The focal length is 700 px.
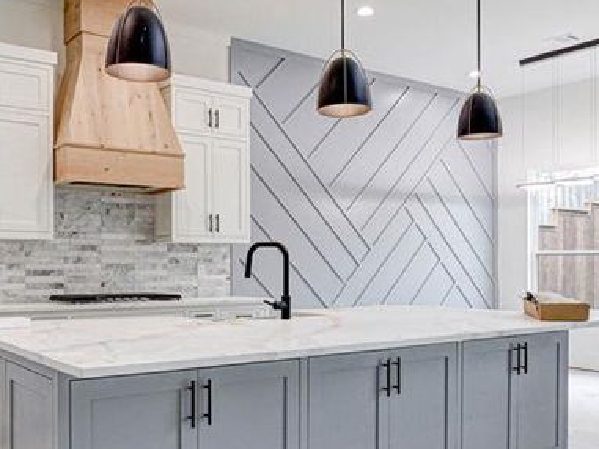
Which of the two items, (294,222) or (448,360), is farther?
(294,222)

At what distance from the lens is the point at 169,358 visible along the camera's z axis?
6.81ft

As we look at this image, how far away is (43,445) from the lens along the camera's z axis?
2138 millimetres

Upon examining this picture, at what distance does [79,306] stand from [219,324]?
71.9 inches

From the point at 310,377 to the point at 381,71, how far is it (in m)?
5.11

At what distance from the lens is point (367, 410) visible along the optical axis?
9.12ft

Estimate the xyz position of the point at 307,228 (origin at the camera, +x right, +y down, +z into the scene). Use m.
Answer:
(0.06, 0.04, 6.46)

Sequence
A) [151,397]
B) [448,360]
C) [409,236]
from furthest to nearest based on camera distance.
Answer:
[409,236]
[448,360]
[151,397]

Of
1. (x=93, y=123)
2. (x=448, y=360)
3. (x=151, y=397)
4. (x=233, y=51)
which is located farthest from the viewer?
(x=233, y=51)

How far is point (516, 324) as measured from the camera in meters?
3.38

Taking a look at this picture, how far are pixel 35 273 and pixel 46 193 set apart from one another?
609 millimetres

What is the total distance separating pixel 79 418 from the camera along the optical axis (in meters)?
2.04

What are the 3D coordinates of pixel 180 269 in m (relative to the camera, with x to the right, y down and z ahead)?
(-0.98, 0.36, 5.63)

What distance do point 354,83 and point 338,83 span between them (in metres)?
0.07

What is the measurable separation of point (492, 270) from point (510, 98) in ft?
6.63

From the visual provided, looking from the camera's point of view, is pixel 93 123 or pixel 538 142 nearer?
pixel 93 123

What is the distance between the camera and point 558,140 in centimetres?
779

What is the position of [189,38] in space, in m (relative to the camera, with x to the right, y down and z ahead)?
(-0.92, -1.53, 5.73)

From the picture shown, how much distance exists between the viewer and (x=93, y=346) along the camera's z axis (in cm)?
227

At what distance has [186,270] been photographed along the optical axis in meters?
5.67

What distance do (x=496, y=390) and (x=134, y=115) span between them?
3007 millimetres

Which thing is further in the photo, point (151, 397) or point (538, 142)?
point (538, 142)

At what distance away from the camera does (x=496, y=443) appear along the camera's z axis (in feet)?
11.0
